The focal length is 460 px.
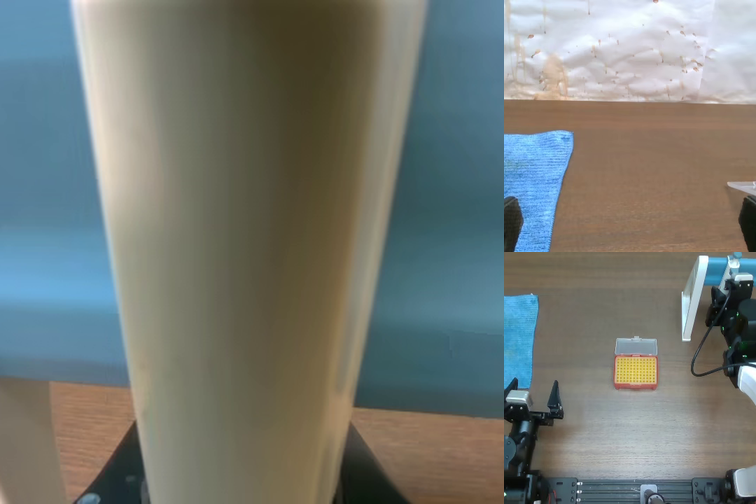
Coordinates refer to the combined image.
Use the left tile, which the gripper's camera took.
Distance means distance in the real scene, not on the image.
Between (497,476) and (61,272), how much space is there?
11.34 inches

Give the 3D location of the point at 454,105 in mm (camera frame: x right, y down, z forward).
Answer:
(24, -17, 55)

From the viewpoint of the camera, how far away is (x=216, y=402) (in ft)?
0.177

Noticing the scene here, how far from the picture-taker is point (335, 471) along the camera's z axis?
6.4 cm

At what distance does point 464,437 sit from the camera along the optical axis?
283 millimetres

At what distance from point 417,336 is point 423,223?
0.055 ft

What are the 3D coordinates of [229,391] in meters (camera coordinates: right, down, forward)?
(-0.003, 0.016, 0.053)

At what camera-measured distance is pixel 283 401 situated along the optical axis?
5.5 cm

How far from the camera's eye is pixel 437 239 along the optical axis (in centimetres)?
6.2

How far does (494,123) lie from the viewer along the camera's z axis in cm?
5.5

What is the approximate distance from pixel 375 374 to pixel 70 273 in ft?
0.162

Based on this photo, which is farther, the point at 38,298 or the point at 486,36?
the point at 38,298

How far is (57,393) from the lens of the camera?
12.91 inches

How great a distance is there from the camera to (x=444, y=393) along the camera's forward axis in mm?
70

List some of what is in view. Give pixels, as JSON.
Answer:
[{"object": "pipette", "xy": [239, 252]}]
